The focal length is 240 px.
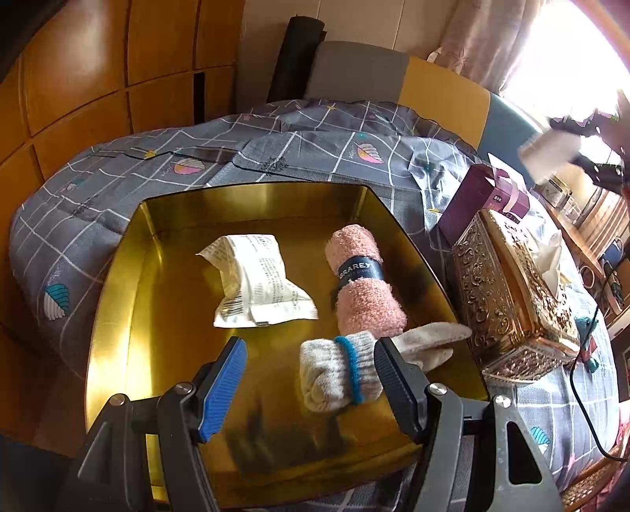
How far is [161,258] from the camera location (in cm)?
23.7

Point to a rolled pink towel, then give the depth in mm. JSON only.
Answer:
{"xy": [365, 291], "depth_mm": 195}

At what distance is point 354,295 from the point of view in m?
0.20

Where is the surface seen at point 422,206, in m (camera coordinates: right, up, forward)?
(0.169, 0.102, 0.326)

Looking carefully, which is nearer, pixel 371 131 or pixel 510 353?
pixel 510 353

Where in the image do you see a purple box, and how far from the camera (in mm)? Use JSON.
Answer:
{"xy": [480, 201], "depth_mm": 251}

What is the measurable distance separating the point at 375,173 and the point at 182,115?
933mm

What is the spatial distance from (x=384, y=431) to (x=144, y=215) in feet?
1.05

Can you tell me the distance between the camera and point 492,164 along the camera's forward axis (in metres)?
0.22

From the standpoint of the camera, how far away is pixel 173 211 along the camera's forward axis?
242mm

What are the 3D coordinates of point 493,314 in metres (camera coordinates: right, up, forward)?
(0.156, -0.034, 0.160)

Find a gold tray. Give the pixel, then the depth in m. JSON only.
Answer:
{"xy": [117, 299], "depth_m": 0.164}

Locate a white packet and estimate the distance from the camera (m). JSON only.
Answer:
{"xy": [256, 287], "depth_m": 0.182}

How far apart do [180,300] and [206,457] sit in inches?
5.72

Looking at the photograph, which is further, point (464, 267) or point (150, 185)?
point (150, 185)

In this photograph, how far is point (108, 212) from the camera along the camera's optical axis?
26.8 centimetres

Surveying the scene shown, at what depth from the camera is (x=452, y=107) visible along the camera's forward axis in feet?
2.19

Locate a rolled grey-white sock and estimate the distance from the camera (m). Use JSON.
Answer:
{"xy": [338, 370], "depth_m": 0.137}

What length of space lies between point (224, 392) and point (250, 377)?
0.10m

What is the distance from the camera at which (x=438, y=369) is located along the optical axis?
0.597ft

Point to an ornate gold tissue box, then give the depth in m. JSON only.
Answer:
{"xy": [516, 299], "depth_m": 0.140}

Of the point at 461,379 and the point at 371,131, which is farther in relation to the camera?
the point at 371,131

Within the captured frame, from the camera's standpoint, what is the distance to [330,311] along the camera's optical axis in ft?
0.73
